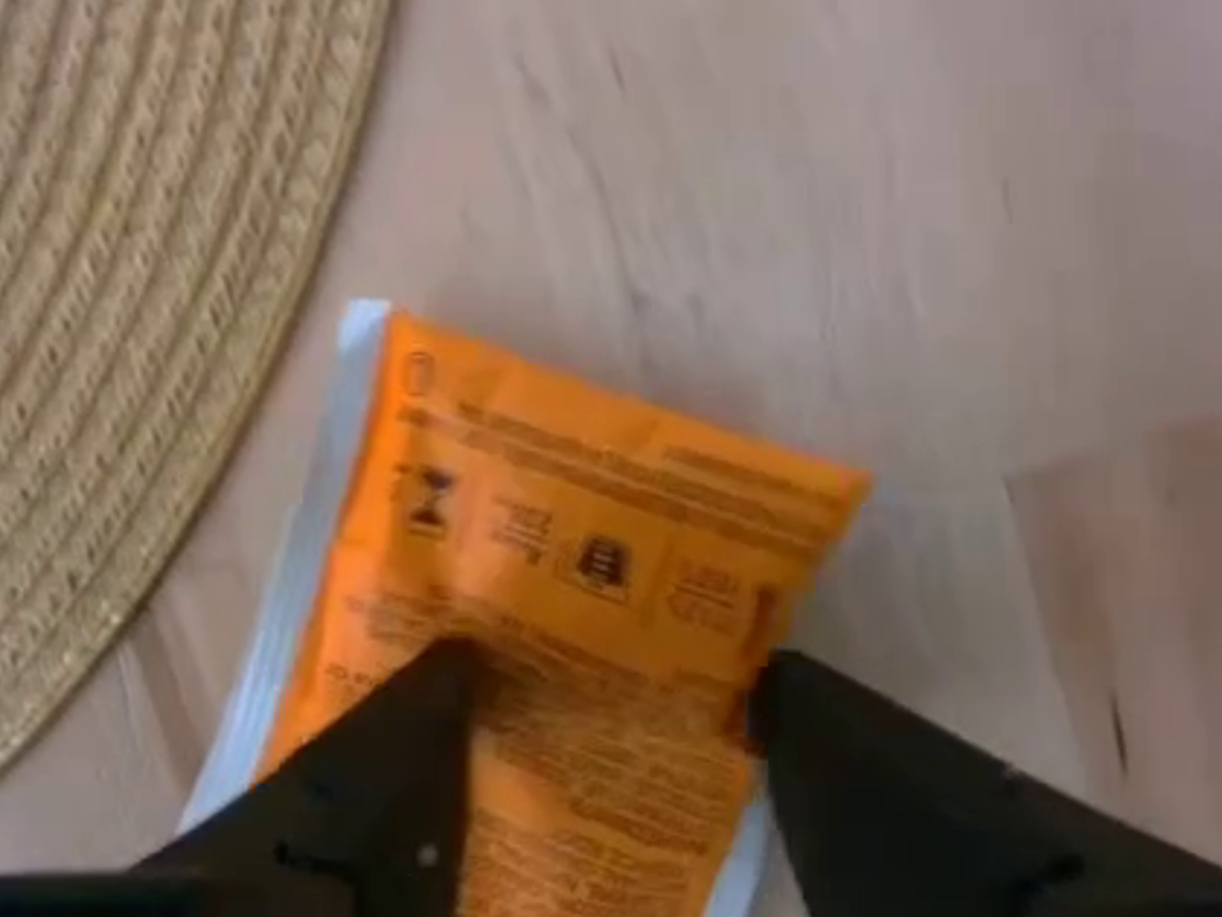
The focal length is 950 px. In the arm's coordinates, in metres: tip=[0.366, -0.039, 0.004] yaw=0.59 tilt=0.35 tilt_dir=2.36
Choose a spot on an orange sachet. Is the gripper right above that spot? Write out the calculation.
Orange sachet: pixel (551, 705)
Going straight down, the gripper lands at: (630, 688)
Error right in the image ≈ -0.009 m
Error up in the image ≈ -0.001 m
Image right, in the arm's axes = (cos(yaw), sin(yaw)) = (cos(0.59), sin(0.59)) = (0.831, 0.556)
Image up, in the arm's axes = (-sin(yaw), cos(yaw)) = (-0.556, 0.831)
Move = error right × image right + error up × image up = -0.009 × (0.831, 0.556) + (-0.001) × (-0.556, 0.831) = (-0.007, -0.006) m
Goal = tip + move = (0.366, -0.039) + (-0.007, -0.006) = (0.359, -0.045) m
Distance to move = √((-0.007)² + (-0.006)²) = 0.009 m
Lined up (within 0.02 m)? 0.009 < 0.02, so yes
